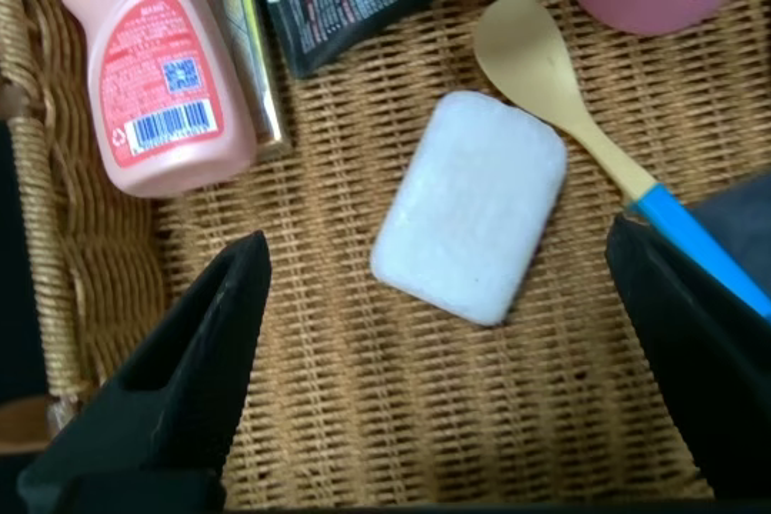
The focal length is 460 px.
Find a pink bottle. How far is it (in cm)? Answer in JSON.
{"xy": [167, 99], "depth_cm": 15.7}
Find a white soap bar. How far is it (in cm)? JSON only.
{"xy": [459, 237], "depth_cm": 17.8}
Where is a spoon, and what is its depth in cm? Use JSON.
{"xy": [518, 43], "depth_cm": 20.6}
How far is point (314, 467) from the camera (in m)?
0.204
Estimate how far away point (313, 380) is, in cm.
20.6
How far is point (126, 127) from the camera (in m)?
0.158
